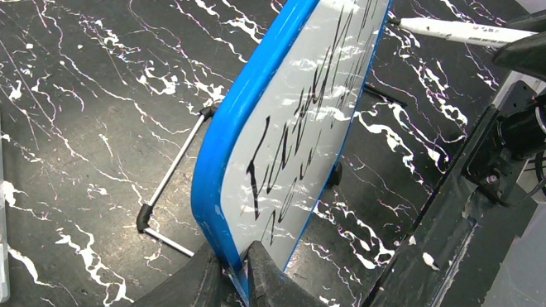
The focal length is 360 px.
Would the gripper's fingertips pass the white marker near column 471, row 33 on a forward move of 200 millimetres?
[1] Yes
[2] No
1
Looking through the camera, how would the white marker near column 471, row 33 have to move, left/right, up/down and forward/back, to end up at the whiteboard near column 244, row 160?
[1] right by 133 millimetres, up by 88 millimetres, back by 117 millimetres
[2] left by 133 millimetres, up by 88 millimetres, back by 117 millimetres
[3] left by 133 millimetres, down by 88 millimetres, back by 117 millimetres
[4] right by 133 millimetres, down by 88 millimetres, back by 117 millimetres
3
